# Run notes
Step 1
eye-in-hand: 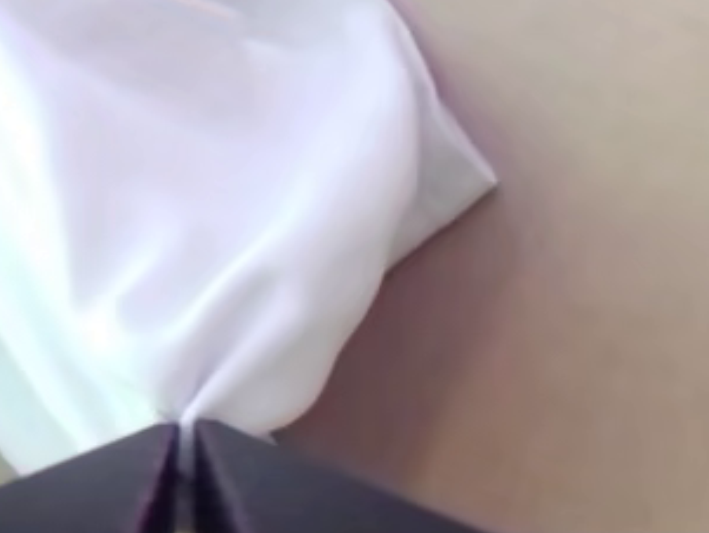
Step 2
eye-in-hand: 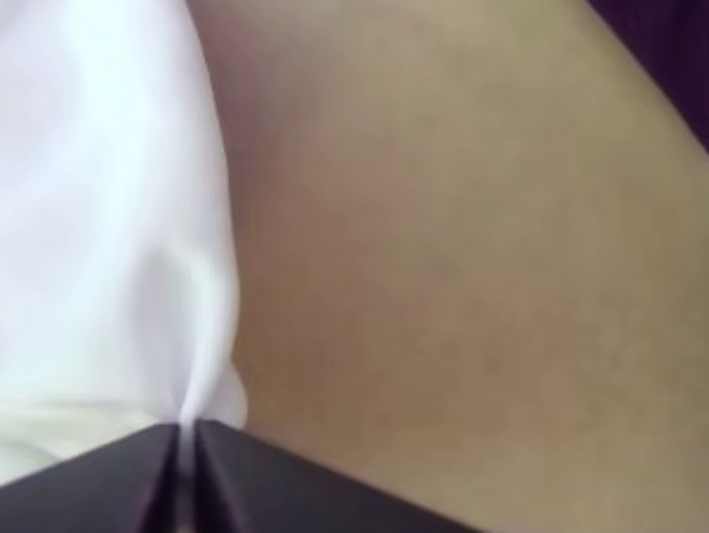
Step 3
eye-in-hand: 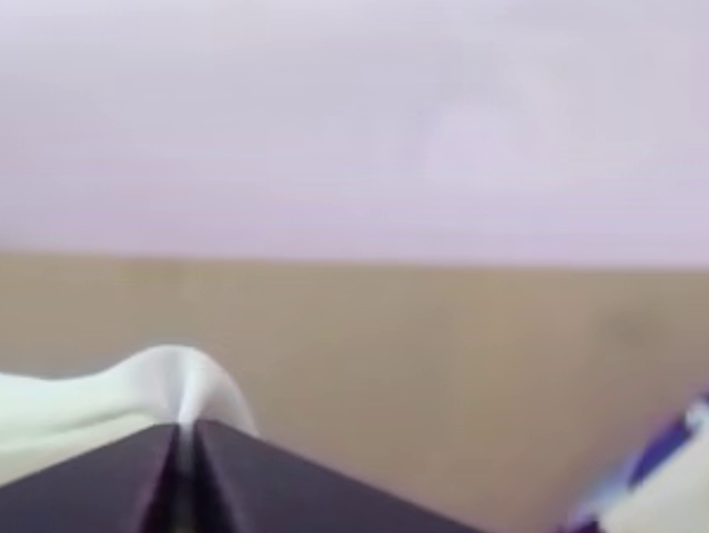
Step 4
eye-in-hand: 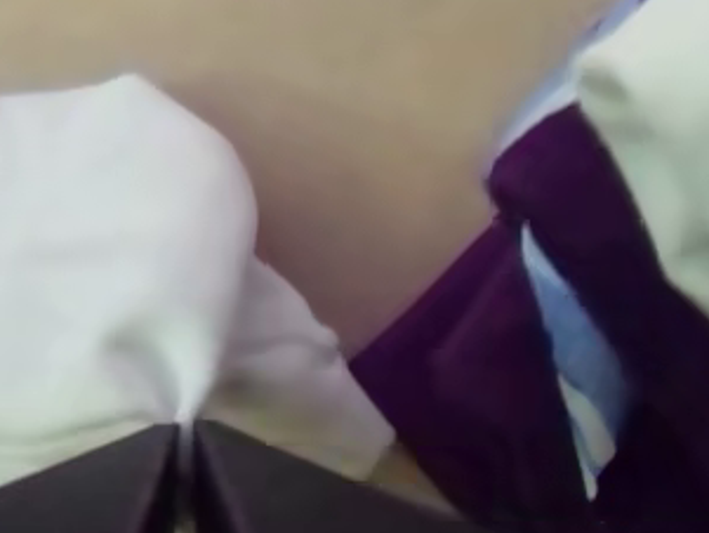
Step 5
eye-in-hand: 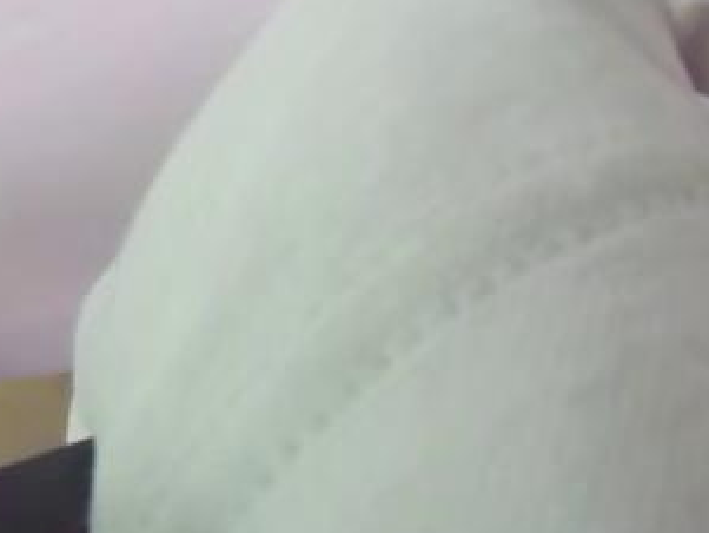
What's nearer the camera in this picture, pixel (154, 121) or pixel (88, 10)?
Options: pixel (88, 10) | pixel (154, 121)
pixel (88, 10)
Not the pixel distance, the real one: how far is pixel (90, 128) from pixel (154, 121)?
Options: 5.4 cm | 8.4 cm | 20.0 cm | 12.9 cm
5.4 cm
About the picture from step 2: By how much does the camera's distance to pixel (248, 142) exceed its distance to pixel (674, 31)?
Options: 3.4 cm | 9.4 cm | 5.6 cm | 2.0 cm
3.4 cm
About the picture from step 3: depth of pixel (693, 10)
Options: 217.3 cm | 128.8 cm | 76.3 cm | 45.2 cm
45.2 cm
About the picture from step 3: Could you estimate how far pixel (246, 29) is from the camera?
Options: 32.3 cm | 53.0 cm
53.0 cm
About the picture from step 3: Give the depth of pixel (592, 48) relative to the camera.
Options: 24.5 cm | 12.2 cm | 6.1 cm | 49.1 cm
49.1 cm
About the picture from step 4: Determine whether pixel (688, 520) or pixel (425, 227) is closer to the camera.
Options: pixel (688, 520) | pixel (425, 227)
pixel (688, 520)
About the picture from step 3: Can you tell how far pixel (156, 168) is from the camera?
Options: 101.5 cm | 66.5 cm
66.5 cm
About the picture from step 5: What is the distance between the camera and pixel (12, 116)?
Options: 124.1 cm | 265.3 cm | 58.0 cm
58.0 cm
